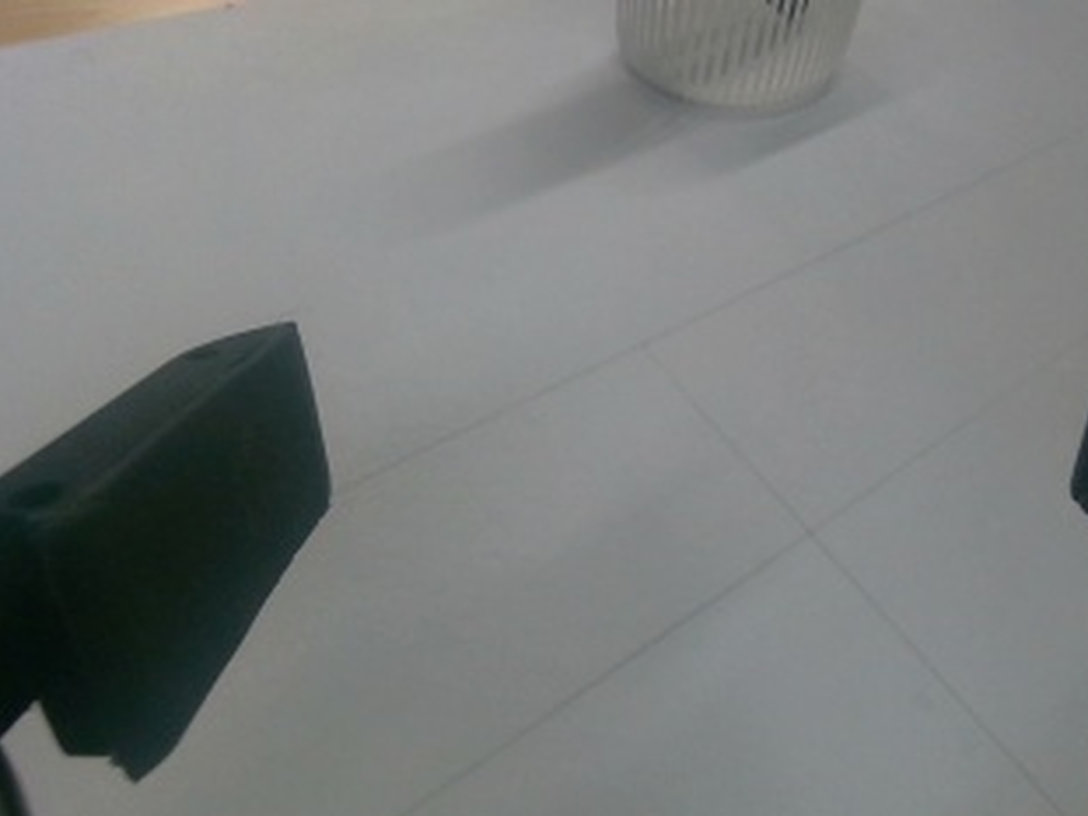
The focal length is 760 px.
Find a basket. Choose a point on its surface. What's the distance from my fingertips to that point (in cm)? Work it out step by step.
Where the fingertips would meet: pixel (684, 387), depth ≈ 10.8 cm
Basket: pixel (743, 43), depth ≈ 34.5 cm
Forward = object depth - fingertip depth = 34.5 - 10.8 = 23.7 cm
Right of the fingertips ≈ 3.7 cm
Down from the fingertips ≈ -16.7 cm
Distance = √(forward² + right² + down²) = √(23.7² + 3.7² + (-16.7)²) = 29.2 cm
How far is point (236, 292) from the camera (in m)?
0.277
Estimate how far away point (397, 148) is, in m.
0.335
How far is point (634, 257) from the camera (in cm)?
31.1
